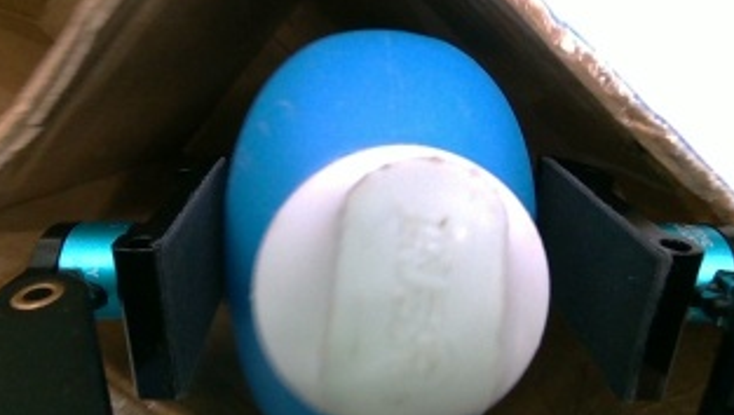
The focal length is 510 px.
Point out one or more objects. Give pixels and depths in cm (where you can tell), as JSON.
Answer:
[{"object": "white cap", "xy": [404, 298]}, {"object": "blue bottle", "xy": [369, 111]}, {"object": "box", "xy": [132, 5], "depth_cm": 8.3}]

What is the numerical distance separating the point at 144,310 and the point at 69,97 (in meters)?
0.041

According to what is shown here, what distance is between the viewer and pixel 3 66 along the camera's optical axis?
155 millimetres

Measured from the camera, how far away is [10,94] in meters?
0.144

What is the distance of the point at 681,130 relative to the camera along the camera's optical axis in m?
0.250

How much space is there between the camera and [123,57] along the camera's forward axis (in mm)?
96

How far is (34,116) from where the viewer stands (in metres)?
0.078

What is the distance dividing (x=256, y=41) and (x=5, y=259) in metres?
0.136

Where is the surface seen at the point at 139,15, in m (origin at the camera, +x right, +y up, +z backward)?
(-0.041, 0.035, -0.088)

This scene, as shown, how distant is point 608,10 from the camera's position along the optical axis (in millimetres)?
239

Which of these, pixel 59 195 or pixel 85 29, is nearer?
pixel 85 29

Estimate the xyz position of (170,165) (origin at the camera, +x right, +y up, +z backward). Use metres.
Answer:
(-0.085, 0.018, -0.213)

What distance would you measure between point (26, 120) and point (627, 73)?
249 mm

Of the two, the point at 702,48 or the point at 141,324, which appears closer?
the point at 141,324

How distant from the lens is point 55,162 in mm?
104

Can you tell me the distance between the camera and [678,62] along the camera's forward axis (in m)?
0.245

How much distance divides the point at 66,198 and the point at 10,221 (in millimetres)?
25

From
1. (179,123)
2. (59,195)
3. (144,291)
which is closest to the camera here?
(144,291)
